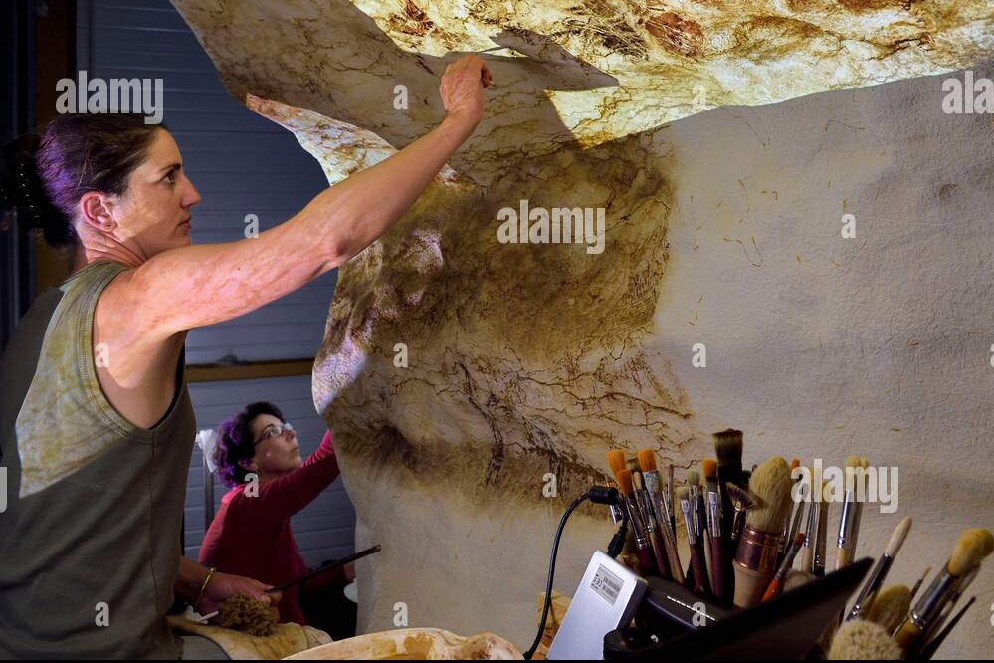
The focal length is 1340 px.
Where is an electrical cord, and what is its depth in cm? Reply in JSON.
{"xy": [555, 547], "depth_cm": 181.3}
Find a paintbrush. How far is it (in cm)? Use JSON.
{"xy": [762, 532], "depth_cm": 159.6}
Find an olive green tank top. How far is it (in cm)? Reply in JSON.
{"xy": [78, 502], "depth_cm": 187.1}
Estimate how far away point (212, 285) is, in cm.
183.1
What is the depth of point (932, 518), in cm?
204.8
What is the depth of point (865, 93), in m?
2.13
